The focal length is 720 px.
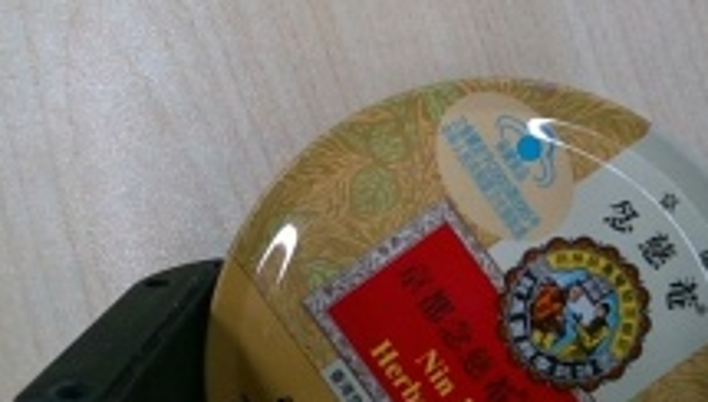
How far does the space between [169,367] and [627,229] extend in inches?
1.93

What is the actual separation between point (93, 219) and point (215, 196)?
2.0 cm

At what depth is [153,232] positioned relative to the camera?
114 mm

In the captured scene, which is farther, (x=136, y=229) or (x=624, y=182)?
(x=136, y=229)

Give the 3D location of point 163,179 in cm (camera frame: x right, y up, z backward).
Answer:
(-2.9, 0.3, -11.4)

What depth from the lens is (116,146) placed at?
0.378ft

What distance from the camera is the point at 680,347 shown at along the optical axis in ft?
0.228

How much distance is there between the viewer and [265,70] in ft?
0.373

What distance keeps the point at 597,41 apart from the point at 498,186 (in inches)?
1.92

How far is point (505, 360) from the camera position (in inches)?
2.79

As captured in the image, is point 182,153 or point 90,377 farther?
point 182,153

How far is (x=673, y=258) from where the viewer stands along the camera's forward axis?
7.0cm

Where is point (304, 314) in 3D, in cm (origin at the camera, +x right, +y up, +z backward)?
(-0.5, -1.2, -7.2)

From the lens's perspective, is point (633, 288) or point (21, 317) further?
point (21, 317)

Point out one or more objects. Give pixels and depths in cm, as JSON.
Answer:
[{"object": "round candy tin", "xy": [498, 364], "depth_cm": 7.1}]

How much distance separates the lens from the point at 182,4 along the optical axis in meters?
0.116

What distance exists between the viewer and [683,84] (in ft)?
0.350
